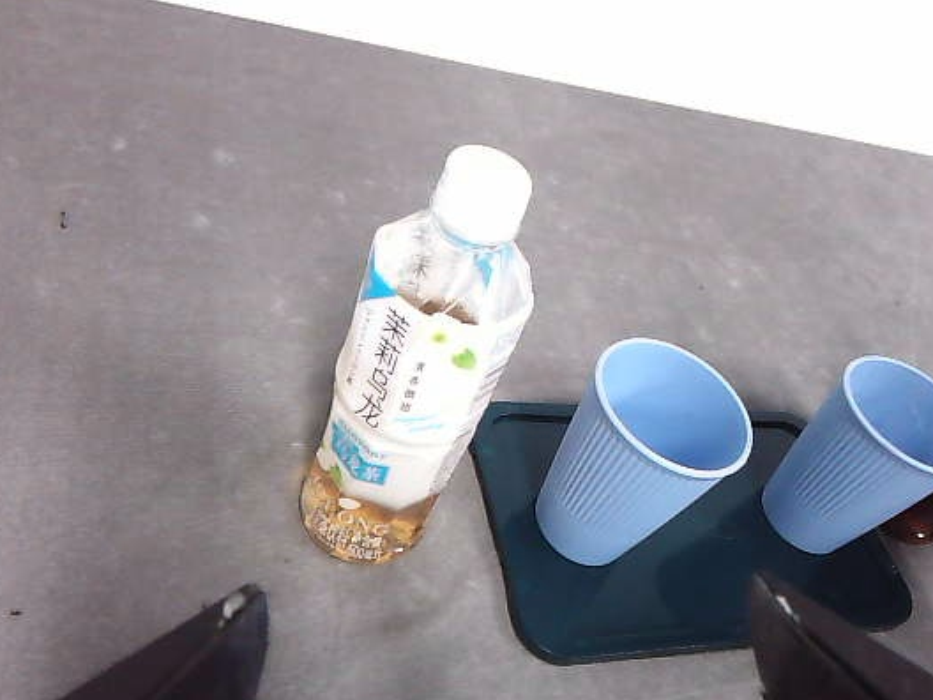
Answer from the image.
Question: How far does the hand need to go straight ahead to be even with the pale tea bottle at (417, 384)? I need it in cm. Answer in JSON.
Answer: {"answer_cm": 17.4}

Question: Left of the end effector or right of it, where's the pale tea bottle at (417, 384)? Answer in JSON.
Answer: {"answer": "left"}

